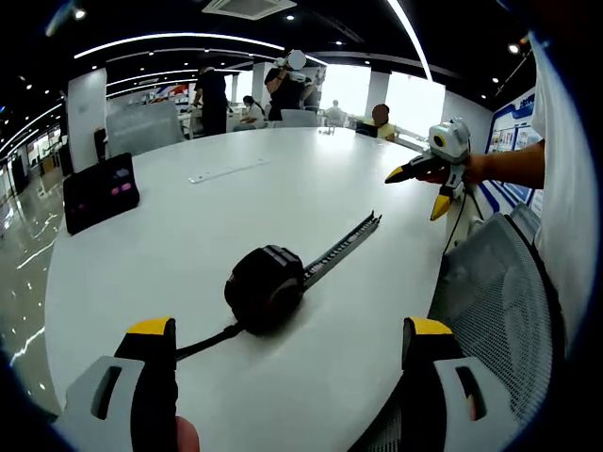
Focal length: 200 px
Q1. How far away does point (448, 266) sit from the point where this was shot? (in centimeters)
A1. 32.2 centimeters

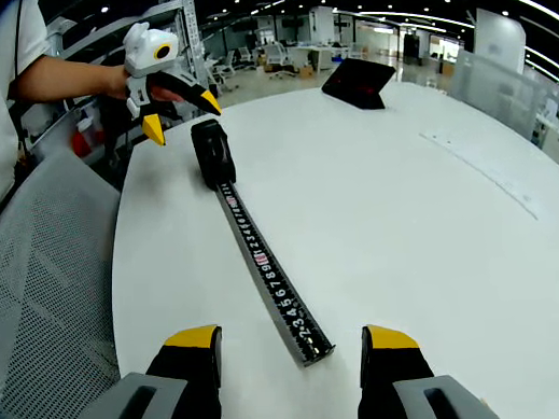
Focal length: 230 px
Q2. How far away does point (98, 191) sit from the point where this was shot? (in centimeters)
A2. 31.0 centimeters

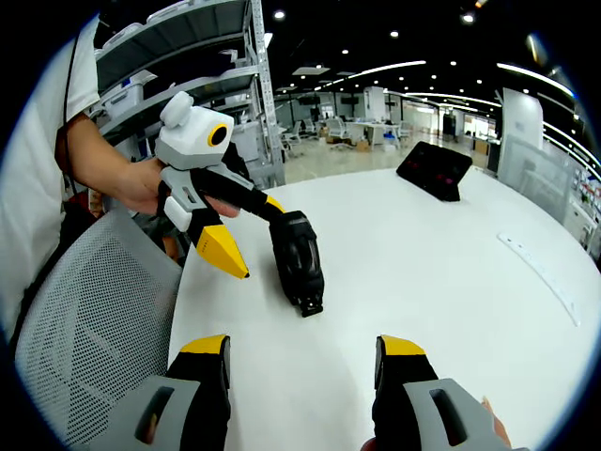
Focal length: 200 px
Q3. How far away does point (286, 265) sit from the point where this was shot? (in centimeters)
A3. 20.6 centimeters

